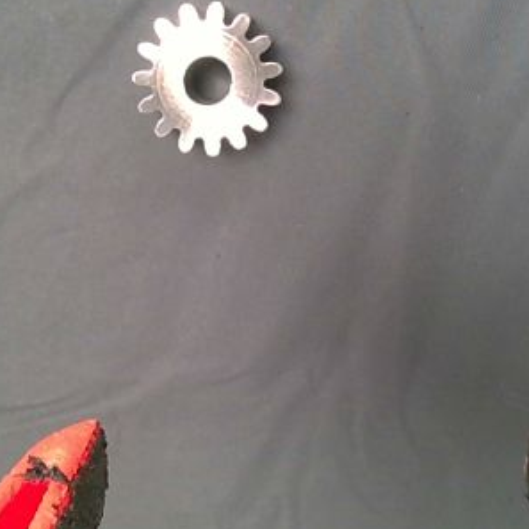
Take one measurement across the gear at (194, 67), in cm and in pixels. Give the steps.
Actual size: about 4.9 cm
Opposite edges: (155, 24), (252, 129)
Size in the image = sqrt((252 - 155)^2 + (129 - 24)^2) = 143 px
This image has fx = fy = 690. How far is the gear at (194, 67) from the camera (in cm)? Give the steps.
Distance = focal length * actual size / size in the image = 690 * 4.9 / 143 = 23.6 cm
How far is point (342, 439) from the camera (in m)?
0.298
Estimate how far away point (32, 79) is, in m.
0.254
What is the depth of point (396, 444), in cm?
29.7
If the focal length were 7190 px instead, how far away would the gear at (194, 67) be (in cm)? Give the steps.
Distance = focal length * actual size / size in the image = 7190 * 4.9 / 143 = 246.4 cm
